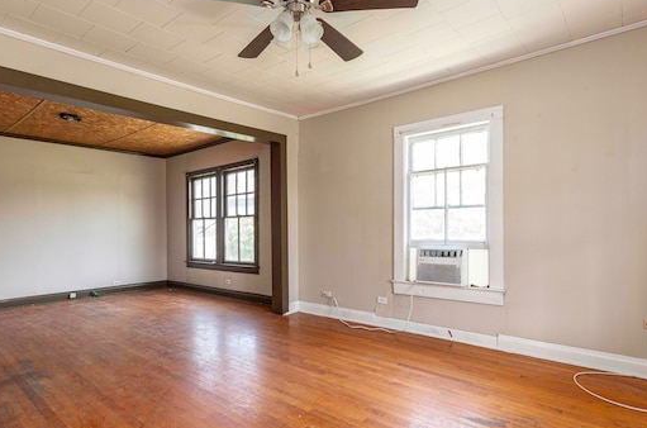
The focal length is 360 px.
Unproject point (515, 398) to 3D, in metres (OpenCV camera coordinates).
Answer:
(1.42, 1.37, 2.62)

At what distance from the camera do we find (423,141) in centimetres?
433

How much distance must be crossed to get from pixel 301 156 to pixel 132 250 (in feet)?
14.3

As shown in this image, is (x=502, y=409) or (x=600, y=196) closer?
(x=502, y=409)

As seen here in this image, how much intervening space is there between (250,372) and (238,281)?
339cm

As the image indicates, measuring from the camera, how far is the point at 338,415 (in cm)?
236

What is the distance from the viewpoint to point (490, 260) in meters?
3.70

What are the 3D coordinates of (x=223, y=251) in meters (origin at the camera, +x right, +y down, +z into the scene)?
(-1.89, 0.71, 6.71)

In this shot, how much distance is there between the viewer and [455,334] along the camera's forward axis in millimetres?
3915

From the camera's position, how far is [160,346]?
379 centimetres

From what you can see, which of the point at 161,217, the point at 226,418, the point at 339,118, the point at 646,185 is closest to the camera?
the point at 226,418

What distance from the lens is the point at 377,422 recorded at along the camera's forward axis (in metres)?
2.28

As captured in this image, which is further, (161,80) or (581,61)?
(161,80)

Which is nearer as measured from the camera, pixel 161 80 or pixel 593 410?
pixel 593 410

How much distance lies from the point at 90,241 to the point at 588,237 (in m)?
7.64

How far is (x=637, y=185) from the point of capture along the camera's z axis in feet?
9.95

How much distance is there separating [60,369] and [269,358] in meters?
1.88

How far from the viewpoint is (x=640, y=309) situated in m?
2.98

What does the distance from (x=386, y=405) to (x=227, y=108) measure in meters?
3.81

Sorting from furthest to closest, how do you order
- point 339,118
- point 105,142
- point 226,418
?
point 105,142
point 339,118
point 226,418

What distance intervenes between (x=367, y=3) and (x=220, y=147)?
5.07 metres

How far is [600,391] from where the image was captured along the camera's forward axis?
2.71 metres

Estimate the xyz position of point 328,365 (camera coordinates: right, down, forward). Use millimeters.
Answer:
(46, 1405, 3265)
